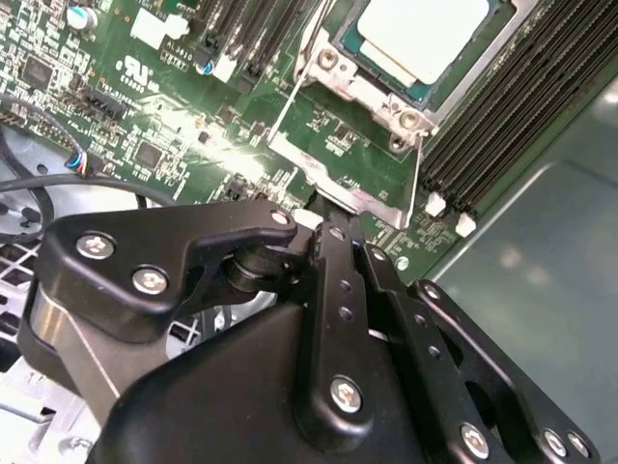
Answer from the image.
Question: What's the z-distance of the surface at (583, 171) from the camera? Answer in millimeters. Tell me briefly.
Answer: Roughly 164 mm from the viewpoint.

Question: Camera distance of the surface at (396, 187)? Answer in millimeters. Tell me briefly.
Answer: It's roughly 198 mm from the lens.

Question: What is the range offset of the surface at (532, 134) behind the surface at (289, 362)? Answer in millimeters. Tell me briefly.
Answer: Around 113 mm, I think.

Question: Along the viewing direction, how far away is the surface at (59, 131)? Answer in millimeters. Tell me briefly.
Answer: The camera is 186 mm from the surface at (59, 131).

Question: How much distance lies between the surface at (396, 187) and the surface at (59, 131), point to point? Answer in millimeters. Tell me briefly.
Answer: Around 170 mm.

